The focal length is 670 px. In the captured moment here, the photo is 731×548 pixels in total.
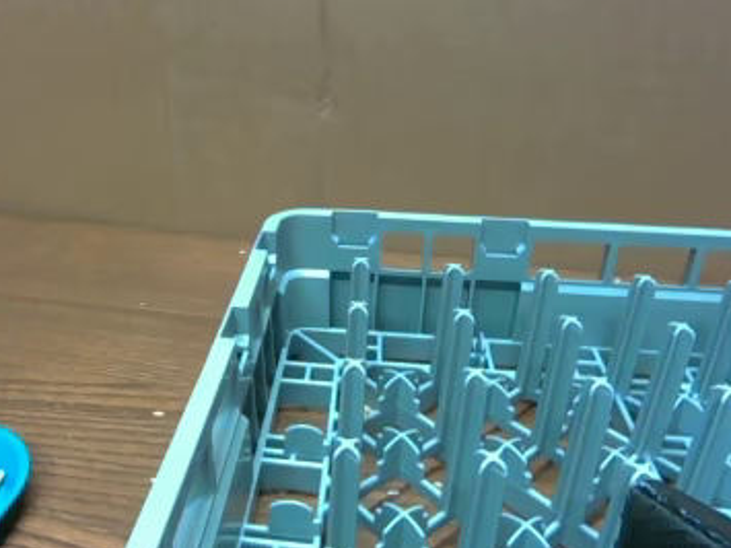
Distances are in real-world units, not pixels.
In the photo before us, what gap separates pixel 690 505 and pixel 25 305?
1.725 feet

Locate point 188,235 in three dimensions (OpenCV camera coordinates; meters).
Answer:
(-0.176, -0.038, 0.649)

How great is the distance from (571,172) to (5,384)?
0.47m

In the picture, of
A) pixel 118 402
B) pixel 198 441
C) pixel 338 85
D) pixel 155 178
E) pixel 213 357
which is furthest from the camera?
pixel 155 178

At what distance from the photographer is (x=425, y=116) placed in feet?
1.90

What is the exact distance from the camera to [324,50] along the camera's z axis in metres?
0.57

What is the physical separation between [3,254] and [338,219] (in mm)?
362

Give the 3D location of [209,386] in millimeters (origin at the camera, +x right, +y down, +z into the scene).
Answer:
(-62, 44, 260)

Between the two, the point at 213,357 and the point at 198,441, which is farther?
the point at 213,357

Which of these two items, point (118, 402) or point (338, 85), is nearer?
point (118, 402)

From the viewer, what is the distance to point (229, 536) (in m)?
0.28

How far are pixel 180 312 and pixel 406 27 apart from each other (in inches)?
11.55

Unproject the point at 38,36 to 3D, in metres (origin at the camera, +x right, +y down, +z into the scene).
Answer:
(-0.309, -0.225, 0.599)

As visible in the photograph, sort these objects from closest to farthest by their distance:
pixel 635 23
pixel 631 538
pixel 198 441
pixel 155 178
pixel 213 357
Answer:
pixel 631 538, pixel 198 441, pixel 213 357, pixel 635 23, pixel 155 178

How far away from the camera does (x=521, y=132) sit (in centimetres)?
57.1

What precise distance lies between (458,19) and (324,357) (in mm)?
293

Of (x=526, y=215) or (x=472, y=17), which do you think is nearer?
(x=472, y=17)

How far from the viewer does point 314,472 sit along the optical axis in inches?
13.49

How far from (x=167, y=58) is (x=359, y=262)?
0.967 feet

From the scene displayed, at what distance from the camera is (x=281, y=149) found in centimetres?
60.9

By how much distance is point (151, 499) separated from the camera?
0.20 m

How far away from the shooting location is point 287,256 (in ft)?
1.42

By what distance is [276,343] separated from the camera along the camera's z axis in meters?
0.42
